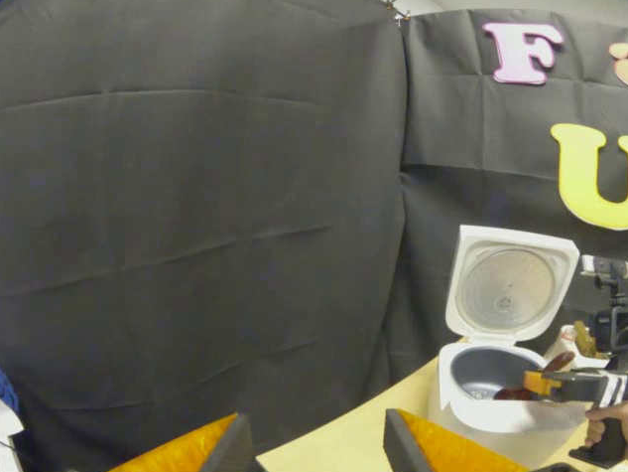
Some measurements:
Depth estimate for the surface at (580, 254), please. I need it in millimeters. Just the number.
710

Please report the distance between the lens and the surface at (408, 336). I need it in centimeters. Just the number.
119.5

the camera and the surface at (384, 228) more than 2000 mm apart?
No.

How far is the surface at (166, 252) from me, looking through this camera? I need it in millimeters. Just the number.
655

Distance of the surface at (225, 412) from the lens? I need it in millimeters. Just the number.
788

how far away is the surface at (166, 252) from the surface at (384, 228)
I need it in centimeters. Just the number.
75.5

